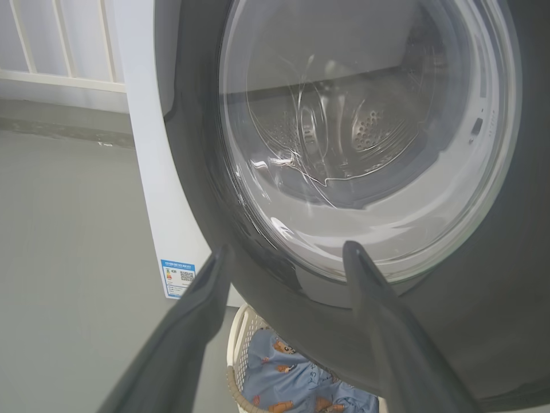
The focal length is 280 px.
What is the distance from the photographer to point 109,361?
1.643 feet

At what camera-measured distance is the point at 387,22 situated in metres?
0.337

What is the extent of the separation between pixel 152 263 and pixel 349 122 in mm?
572

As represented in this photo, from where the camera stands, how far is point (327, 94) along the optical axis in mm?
405

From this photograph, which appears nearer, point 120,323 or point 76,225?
point 120,323

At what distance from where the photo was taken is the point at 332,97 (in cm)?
40.7

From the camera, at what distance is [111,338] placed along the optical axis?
53.8cm

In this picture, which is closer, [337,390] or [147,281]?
[337,390]

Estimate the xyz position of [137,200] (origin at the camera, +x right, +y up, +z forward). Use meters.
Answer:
(-0.444, 0.018, 0.939)

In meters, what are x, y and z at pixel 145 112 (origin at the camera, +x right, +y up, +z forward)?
(-0.177, 0.128, 0.401)

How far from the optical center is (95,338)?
0.537 meters

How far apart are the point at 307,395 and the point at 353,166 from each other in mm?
368

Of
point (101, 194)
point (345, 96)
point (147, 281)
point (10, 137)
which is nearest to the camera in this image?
point (345, 96)

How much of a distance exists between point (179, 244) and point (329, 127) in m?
0.331

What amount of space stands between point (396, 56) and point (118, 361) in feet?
2.165

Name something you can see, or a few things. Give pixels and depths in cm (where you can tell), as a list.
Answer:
- white railing (28,57)
- blue label (179,279): 56.5 cm

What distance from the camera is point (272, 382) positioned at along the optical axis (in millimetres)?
430

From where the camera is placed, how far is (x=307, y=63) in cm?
38.2
